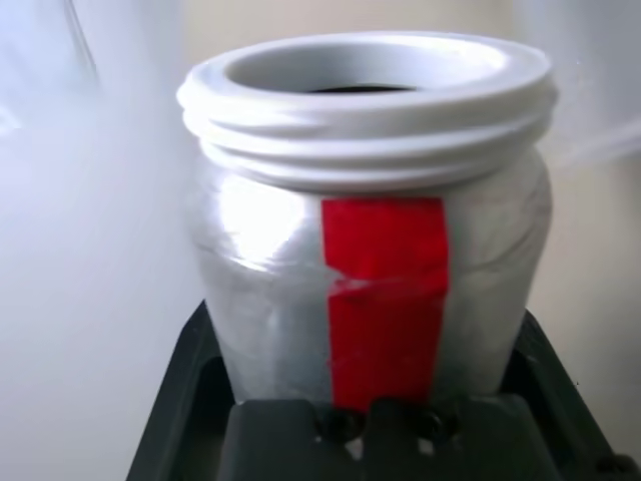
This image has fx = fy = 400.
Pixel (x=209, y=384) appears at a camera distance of 8.0 centimeters.
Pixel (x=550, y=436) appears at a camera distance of 7.0 centimeters.
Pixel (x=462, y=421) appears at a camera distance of 6.0 centimeters.
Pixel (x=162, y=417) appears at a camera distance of 7.0 centimeters.
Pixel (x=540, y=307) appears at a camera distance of 20.5 centimeters.
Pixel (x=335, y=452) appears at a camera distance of 5.6 centimeters.
